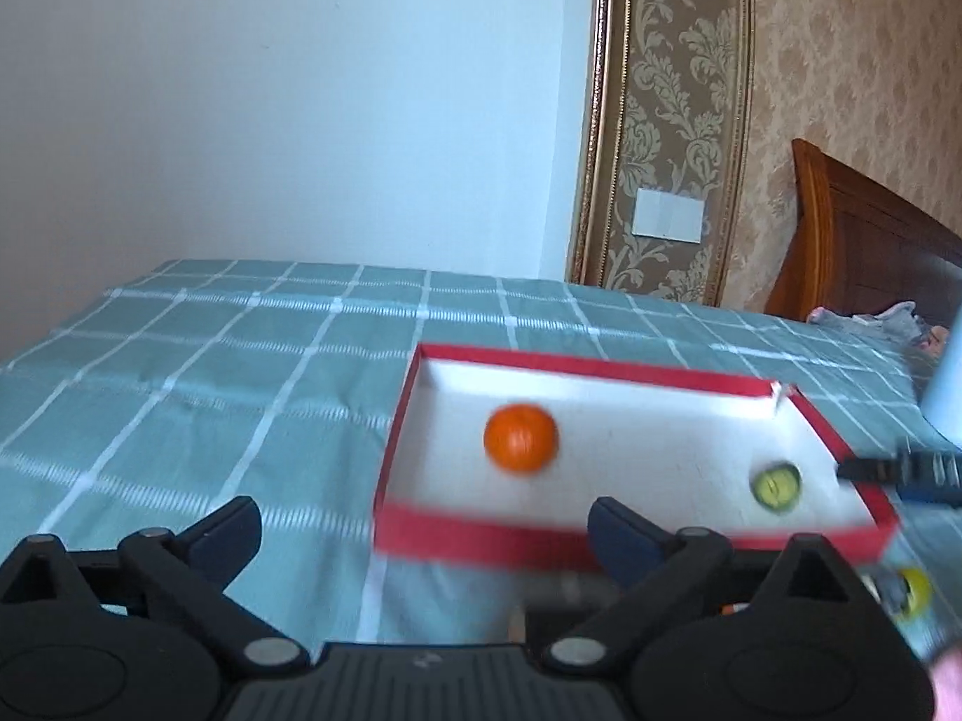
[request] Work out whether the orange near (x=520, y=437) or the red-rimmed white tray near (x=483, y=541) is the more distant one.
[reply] the orange
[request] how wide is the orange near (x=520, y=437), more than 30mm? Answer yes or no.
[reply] yes
